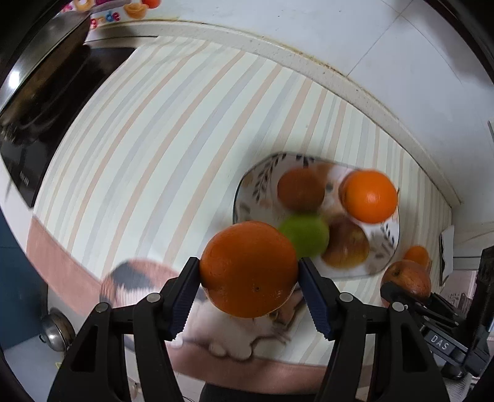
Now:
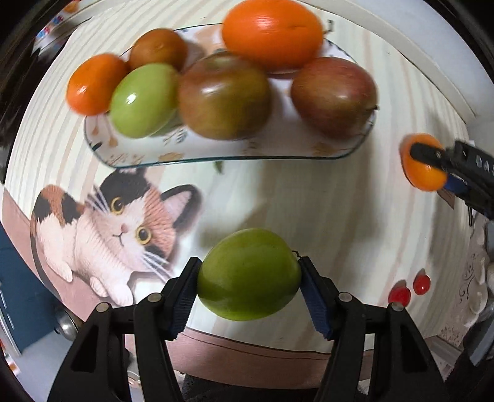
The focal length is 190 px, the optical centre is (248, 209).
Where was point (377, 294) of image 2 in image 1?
hidden
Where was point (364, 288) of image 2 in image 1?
hidden
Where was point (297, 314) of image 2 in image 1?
hidden
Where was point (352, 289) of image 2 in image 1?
hidden
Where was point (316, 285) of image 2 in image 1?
on the gripper
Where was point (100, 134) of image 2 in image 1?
hidden
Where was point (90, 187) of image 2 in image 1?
hidden
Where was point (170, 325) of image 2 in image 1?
on the gripper
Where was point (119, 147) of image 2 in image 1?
hidden
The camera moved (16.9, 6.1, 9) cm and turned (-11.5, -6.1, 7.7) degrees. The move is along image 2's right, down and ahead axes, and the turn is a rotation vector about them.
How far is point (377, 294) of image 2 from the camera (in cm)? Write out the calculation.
In image 1: hidden, so can't triangulate
Depth by eye ~ 16.9 cm
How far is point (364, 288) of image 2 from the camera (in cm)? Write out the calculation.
In image 1: hidden, so can't triangulate
Depth by eye ~ 16.7 cm
